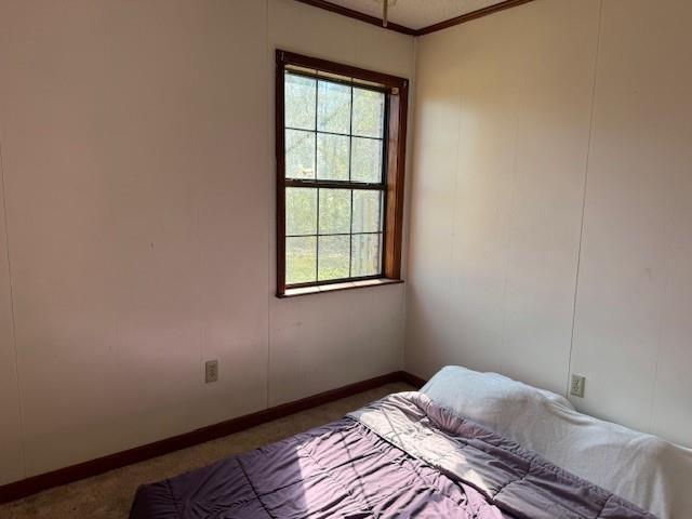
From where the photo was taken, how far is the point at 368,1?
8.85 feet

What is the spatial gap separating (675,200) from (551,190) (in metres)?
0.58

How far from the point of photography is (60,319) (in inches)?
83.4

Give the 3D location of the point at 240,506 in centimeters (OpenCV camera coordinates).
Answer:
(-38, 90, 170)

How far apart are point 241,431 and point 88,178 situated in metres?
1.59

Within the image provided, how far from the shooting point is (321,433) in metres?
2.21

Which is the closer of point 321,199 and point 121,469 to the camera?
point 121,469

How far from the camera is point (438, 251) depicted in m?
3.19

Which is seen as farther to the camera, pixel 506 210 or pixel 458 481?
pixel 506 210

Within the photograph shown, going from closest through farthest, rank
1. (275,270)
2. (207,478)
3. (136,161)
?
1. (207,478)
2. (136,161)
3. (275,270)

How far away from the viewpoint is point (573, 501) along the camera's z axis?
5.85 feet

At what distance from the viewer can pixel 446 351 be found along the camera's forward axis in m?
3.20

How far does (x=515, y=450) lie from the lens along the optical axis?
2.07m

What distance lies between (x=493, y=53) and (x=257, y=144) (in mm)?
1487

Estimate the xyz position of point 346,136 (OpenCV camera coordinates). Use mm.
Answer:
(4, -801, 3047)

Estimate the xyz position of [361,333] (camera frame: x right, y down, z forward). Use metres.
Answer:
(0.11, 0.51, 3.23)

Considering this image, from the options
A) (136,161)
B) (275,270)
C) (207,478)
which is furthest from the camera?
(275,270)

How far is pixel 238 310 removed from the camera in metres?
2.64

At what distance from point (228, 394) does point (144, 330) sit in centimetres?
63

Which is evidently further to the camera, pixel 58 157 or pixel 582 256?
pixel 582 256

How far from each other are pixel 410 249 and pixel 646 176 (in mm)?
1569

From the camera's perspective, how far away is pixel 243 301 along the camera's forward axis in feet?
8.70

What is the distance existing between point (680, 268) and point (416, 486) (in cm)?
151
